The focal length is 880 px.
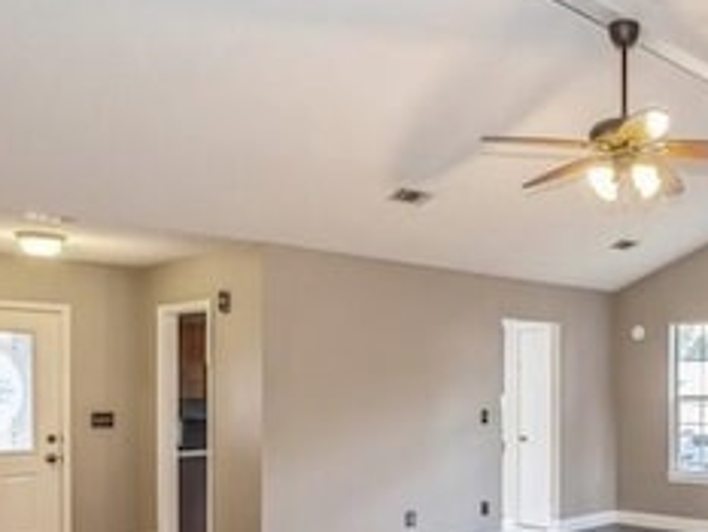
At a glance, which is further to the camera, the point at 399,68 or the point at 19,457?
the point at 19,457

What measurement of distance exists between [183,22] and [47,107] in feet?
3.09

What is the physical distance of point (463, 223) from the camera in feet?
21.3

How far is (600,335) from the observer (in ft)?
27.9

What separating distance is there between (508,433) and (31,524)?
13.4 feet

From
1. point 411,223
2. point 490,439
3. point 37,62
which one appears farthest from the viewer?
point 490,439

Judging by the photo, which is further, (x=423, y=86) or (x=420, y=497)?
(x=420, y=497)

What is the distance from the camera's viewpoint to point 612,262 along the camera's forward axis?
7803mm

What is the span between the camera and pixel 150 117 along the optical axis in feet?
15.5

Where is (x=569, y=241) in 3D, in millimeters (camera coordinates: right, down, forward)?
(1760, -213, 7153)

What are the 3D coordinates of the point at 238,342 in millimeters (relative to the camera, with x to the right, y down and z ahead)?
(-757, 569, 6691)

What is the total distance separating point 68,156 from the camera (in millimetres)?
5075

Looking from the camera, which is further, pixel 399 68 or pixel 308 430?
pixel 308 430

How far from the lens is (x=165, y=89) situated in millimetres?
4486

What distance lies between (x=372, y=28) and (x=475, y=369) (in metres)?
4.01

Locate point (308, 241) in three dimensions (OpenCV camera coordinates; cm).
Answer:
(-26, -14, 658)

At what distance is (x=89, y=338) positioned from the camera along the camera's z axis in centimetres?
786

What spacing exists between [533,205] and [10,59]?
338cm

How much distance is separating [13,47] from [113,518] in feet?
15.6

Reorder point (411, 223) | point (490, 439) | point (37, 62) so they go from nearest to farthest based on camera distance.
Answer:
point (37, 62) → point (411, 223) → point (490, 439)

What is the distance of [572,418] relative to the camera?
8.15 meters

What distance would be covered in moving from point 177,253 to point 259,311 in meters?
1.20

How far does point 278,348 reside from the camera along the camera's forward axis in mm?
6473
